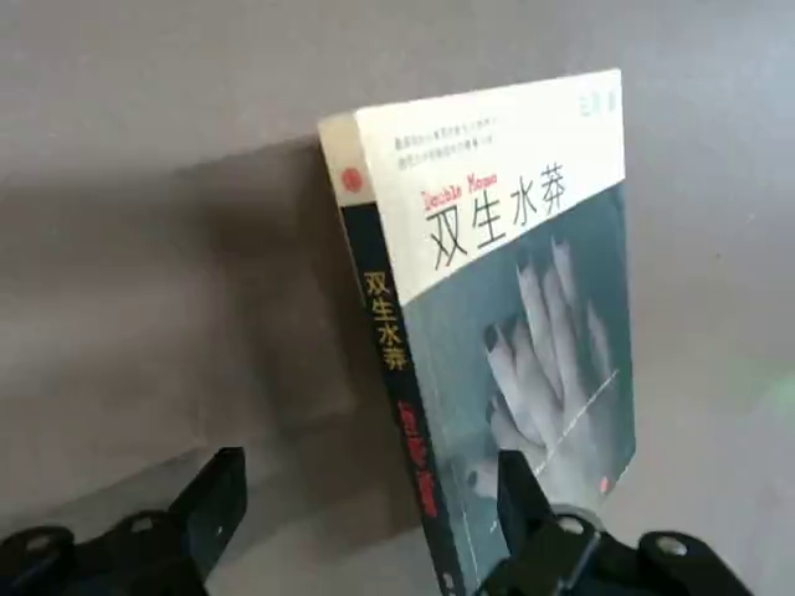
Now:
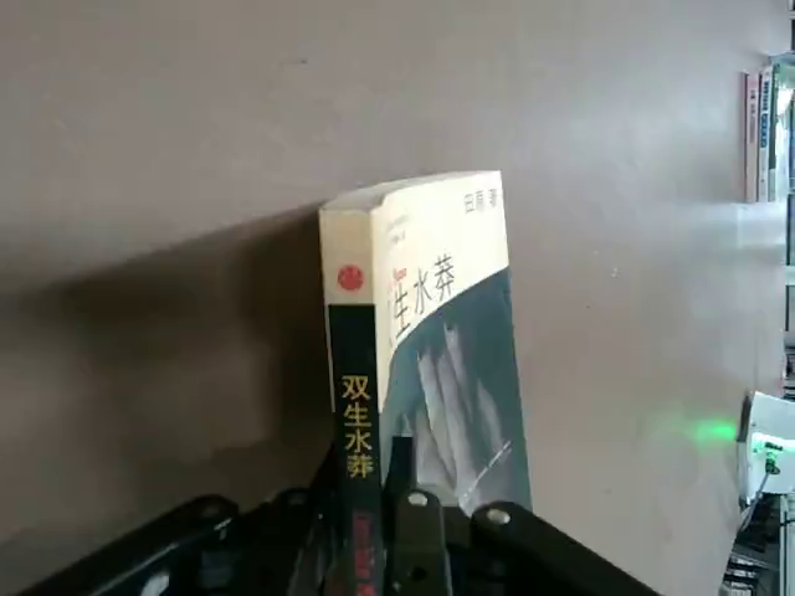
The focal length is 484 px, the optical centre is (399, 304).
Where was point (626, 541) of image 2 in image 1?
[726, 502]
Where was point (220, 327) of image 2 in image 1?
hidden
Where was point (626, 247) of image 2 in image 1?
[769, 188]
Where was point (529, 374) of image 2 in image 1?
[644, 312]
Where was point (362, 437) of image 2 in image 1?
moved
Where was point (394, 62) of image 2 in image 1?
out of view
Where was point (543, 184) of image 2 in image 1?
[682, 109]
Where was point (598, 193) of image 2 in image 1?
[744, 122]
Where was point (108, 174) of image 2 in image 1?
[273, 72]
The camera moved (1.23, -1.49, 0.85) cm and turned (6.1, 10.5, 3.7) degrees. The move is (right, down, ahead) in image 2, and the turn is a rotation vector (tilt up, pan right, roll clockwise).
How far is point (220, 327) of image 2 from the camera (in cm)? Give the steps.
In image 1: hidden, so can't triangulate
Depth ≈ 15.7 cm
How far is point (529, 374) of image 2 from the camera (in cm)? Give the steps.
In image 1: (644, 312)
Lens distortion: small
Without the rotation = (644, 312) rotated by (-6.1, -10.5, -3.7) degrees = (544, 349)
Disparity in y = 349 − 374 = -25 px
Pixels from centre = 349 − 304 = 45 px
Depth = (focal length × move down − pixels from centre × move ahead) ÷ disparity = (484 × (-1.49) − 45 × 0.85) ÷ (-25) = (-721.16 − 38.25) ÷ (-25) = -759.41 ÷ (-25) = 30.4 cm
